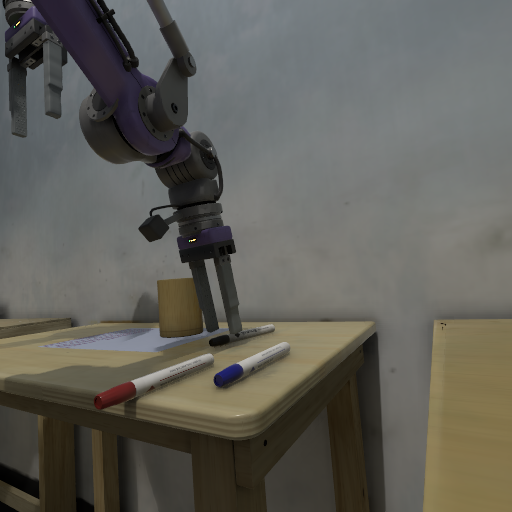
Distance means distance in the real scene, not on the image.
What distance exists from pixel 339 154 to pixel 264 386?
0.50 metres

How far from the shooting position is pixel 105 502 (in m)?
0.86

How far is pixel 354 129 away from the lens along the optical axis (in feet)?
2.05

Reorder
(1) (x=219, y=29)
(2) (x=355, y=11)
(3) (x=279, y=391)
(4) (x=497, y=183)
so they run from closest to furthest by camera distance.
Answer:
1. (3) (x=279, y=391)
2. (4) (x=497, y=183)
3. (2) (x=355, y=11)
4. (1) (x=219, y=29)

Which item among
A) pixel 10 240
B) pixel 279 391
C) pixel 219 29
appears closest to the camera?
pixel 279 391

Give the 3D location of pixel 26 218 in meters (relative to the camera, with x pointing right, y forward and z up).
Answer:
(-0.868, 1.237, 0.142)

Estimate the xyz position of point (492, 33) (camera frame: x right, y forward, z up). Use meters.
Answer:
(0.376, 0.520, 0.353)

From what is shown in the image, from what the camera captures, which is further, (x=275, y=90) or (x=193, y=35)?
(x=193, y=35)

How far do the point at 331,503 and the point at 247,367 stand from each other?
0.51 m

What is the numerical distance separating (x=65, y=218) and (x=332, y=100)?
93.5cm

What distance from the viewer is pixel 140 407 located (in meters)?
0.26

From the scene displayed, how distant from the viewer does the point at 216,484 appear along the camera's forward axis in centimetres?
26.5

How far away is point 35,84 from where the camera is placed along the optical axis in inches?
48.56

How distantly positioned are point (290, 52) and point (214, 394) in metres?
0.71

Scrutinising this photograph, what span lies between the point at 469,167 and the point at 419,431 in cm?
44.7

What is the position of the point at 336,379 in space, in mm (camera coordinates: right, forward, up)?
(108, 439, -166)

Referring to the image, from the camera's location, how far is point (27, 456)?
1.18 meters

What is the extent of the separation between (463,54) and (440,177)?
7.97 inches

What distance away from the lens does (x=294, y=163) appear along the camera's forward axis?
0.69 meters

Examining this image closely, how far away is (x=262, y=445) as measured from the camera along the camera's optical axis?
26.4 centimetres

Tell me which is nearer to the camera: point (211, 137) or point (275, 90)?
point (275, 90)

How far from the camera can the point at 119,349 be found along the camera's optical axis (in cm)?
50.1

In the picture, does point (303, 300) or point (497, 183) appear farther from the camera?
point (303, 300)
